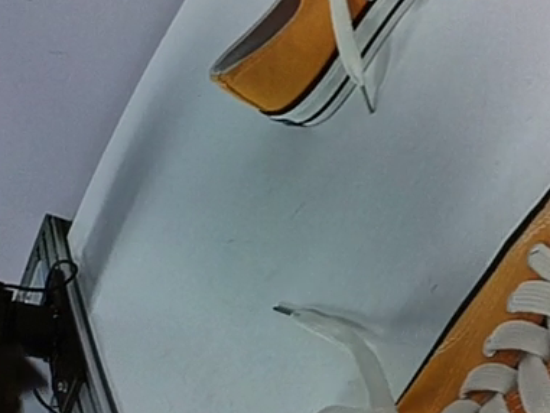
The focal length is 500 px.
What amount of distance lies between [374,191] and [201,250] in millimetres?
169

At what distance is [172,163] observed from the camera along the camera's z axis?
47.0 cm

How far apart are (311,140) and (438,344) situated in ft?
0.574

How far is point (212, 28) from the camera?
0.499m

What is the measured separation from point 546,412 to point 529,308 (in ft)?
0.116

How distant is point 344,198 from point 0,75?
49.9cm

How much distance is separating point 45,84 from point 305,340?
1.635 ft

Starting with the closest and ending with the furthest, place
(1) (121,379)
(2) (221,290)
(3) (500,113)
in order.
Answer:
1. (3) (500,113)
2. (2) (221,290)
3. (1) (121,379)

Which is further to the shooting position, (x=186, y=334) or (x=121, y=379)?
(x=121, y=379)

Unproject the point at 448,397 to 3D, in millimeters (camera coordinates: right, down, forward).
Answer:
(60, 68, 159)

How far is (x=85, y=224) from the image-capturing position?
0.625 meters

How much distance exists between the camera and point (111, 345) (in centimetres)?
47.1

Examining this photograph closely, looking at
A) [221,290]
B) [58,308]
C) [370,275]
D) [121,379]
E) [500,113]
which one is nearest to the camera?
[500,113]

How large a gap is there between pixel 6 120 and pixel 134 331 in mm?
351

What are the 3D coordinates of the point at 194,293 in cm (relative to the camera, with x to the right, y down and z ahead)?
(-6.3, 6.7, 37.9)

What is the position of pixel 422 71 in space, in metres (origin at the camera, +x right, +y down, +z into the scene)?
(0.083, -0.077, 0.267)

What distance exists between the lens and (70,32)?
56.6 cm

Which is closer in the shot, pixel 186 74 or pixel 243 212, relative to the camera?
pixel 243 212

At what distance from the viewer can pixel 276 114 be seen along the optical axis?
1.024 feet

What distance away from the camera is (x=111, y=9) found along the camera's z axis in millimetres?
573

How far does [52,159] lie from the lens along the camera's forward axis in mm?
644

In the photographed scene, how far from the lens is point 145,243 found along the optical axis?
0.467m

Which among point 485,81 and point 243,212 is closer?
point 485,81
